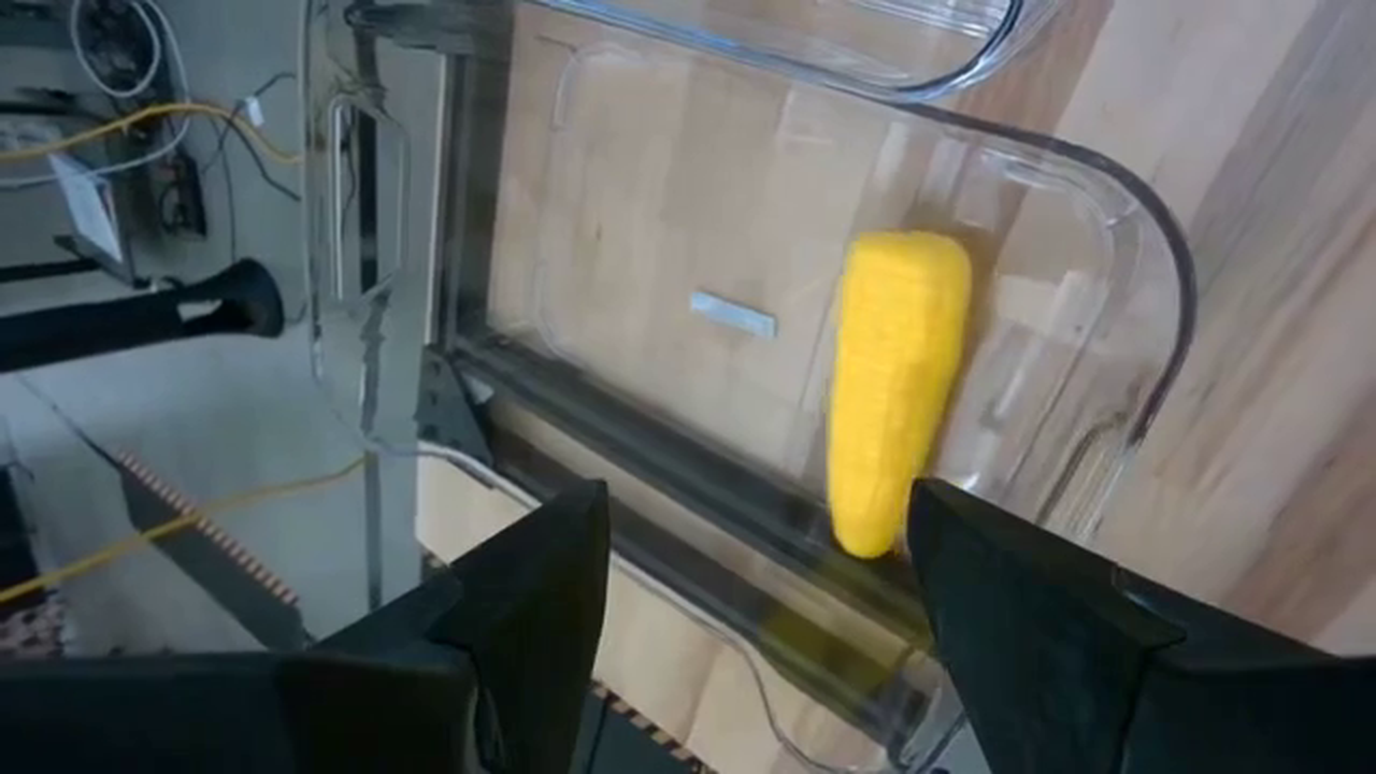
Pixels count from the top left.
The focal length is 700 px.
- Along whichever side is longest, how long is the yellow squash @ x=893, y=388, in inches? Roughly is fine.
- I make the yellow squash @ x=893, y=388 about 5 inches.
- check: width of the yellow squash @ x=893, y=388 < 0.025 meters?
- No.
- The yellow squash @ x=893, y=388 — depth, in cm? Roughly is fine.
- Somewhere near 23 centimeters.
